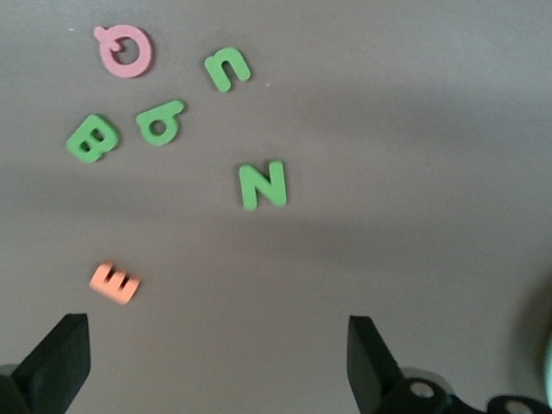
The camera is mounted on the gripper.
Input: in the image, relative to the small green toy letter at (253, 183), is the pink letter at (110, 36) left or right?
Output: left
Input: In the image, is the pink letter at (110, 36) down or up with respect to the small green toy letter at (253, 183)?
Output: up
